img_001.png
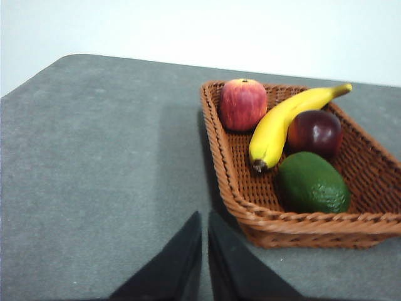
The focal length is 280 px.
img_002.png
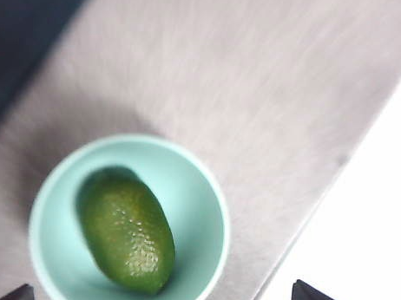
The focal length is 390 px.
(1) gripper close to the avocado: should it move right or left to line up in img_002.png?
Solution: Left
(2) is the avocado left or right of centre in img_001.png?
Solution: Right
